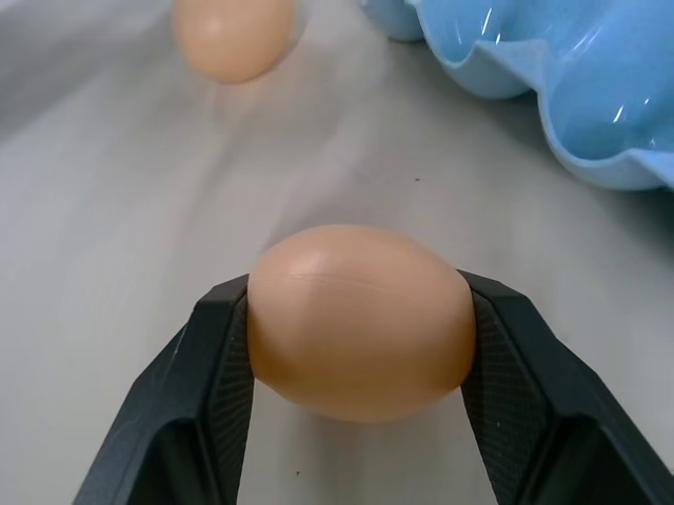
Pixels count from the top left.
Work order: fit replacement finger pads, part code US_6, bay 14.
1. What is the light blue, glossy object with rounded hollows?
It looks like a moulded egg tray.
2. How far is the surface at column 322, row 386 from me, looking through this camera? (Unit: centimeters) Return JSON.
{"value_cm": 8}
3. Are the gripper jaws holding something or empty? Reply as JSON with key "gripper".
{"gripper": "holding something"}
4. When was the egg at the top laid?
Can't tell from the photo.
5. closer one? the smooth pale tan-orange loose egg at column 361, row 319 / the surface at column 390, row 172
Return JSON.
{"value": "smooth pale tan-orange loose egg at column 361, row 319"}
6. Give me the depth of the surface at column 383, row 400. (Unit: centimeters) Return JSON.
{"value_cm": 8}
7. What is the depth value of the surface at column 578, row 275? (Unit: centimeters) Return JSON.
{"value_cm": 10}
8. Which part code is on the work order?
US_6
